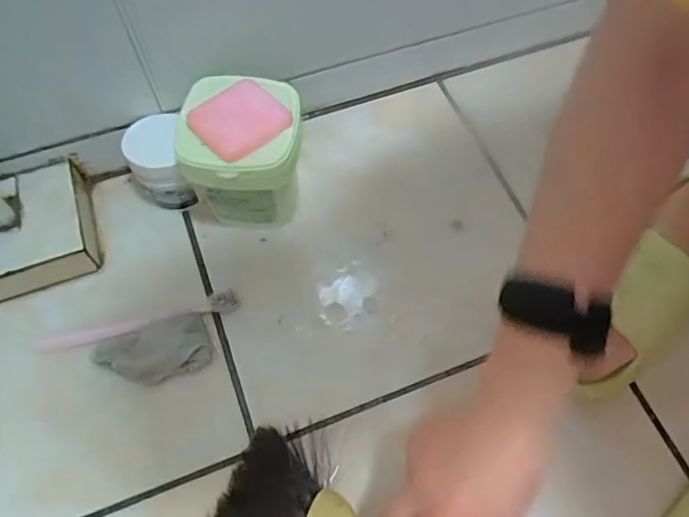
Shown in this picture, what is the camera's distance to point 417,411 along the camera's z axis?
0.432 metres

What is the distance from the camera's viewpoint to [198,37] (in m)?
0.441

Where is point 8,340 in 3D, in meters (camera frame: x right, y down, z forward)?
(-0.282, 0.069, 0.446)

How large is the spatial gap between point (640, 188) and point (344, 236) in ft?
0.917

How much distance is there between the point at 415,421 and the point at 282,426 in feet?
0.352

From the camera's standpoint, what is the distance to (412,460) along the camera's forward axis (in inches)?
13.24

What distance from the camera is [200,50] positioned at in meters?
0.459

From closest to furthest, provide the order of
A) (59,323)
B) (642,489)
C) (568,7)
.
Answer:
(642,489) → (59,323) → (568,7)

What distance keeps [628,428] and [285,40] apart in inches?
16.90

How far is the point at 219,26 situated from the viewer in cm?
42.9

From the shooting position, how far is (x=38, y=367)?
440 mm

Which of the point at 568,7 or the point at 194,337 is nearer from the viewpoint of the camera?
the point at 194,337

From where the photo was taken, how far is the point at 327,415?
17.08 inches

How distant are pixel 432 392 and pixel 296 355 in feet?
0.389

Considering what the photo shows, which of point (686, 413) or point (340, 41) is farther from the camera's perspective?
point (340, 41)

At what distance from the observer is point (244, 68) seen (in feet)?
1.622

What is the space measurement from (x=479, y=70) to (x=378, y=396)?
0.398 metres

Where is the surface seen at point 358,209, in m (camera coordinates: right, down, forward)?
(0.014, -0.049, 0.532)

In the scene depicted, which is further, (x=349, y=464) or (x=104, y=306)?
(x=104, y=306)

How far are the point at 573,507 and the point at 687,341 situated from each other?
0.534 feet

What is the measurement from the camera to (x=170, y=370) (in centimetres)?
43.5

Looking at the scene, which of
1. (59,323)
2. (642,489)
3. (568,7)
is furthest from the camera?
(568,7)

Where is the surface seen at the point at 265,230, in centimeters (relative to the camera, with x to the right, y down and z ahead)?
(-7.5, -2.6, 50.6)
